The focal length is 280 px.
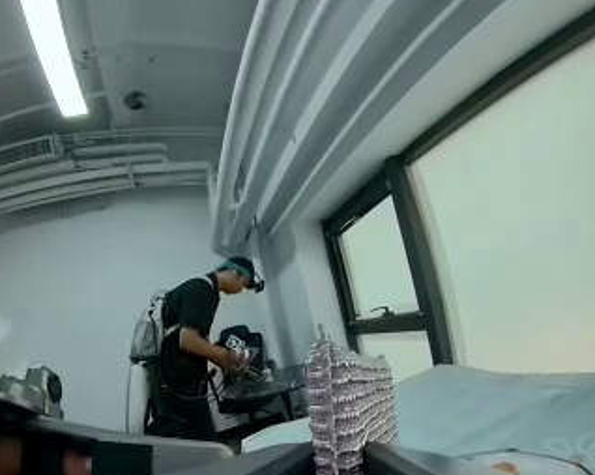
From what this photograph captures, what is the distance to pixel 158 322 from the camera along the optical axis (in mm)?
1609

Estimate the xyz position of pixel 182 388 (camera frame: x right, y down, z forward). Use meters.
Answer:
(-0.681, 0.820, 1.414)

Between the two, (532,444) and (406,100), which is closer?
(532,444)

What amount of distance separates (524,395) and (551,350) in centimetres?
55.4

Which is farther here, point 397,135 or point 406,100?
point 397,135

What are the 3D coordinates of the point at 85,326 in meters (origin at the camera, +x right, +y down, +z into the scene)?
(-2.111, 0.757, 2.385)

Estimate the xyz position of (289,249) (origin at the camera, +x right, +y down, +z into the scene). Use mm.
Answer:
(-74, 103, 2465)

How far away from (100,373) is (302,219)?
2.397 m

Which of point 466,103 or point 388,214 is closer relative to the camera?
point 466,103

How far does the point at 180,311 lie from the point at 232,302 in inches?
52.62

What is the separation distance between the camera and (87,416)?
2.069 metres

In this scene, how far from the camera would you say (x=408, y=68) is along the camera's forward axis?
103.5 cm

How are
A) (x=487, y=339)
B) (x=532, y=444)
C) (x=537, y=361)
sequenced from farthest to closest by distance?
(x=487, y=339), (x=537, y=361), (x=532, y=444)

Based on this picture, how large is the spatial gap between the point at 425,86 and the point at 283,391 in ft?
5.230

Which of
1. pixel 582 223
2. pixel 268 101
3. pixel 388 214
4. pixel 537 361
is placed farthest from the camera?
pixel 388 214

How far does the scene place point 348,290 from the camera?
2207 mm

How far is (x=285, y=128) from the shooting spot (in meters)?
1.532

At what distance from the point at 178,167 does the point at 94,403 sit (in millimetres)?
2444

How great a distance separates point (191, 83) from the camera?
8.469 ft

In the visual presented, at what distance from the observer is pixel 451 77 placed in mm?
972

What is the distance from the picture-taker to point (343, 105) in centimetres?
144.5

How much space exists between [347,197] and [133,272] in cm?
221.7

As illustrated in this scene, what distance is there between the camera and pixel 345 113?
58.04 inches
